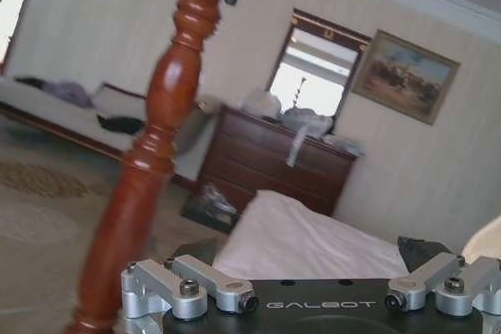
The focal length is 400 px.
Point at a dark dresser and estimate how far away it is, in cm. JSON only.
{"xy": [243, 163], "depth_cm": 323.4}
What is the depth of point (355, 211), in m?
3.736
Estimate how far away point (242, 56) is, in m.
3.655
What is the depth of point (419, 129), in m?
3.661
